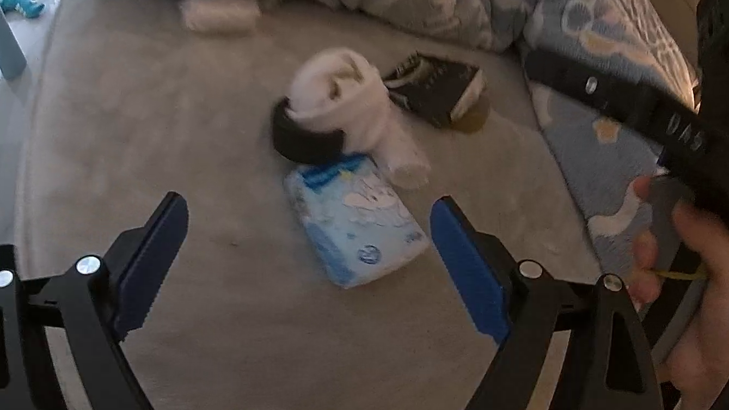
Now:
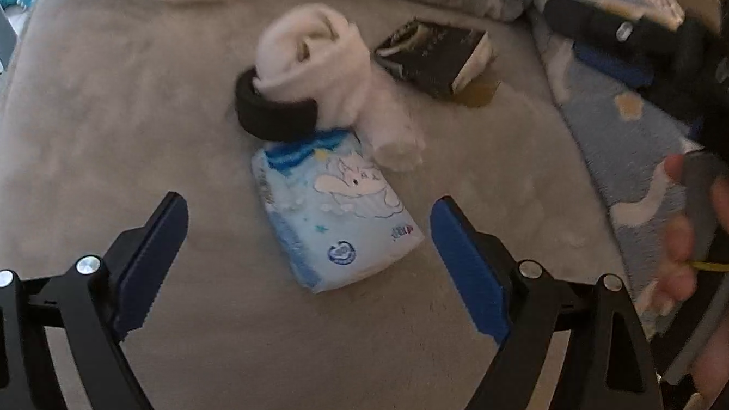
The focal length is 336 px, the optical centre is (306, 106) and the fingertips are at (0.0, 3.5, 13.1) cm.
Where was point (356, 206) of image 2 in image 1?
[376, 218]
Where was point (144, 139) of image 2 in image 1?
[187, 160]
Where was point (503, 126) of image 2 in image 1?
[493, 149]
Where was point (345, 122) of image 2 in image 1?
[364, 148]
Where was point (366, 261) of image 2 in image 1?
[387, 261]
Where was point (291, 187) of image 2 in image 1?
[323, 202]
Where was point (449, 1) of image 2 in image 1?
[446, 34]
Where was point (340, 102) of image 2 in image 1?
[363, 132]
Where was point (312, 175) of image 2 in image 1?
[340, 192]
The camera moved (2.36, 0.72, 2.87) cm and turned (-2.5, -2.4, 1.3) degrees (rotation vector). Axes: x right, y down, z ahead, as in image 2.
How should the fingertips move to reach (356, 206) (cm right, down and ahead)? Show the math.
Match in image 1: (376, 218)
Lens distortion: too large to triangulate
Depth ≈ 13.8 cm
Right of the camera ≈ 2.1 cm
Down from the camera ≈ 4.3 cm
From the fingertips = (right, down, depth) − fingertips = (2.1, 4.3, 13.8) − (0.0, 3.5, 13.1) = (2.1, 0.8, 0.7) cm
Is that point where the fingertips would close? maybe
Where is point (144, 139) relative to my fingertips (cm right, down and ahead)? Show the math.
Match in image 1: (187, 160)
Lens distortion: too large to triangulate
Depth ≈ 15.5 cm
Right of the camera ≈ -8.2 cm
Down from the camera ≈ 1.7 cm
From the fingertips = (right, down, depth) − fingertips = (-8.2, 1.7, 15.5) − (0.0, 3.5, 13.1) = (-8.2, -1.8, 2.4) cm
Is that point where the fingertips would close? no
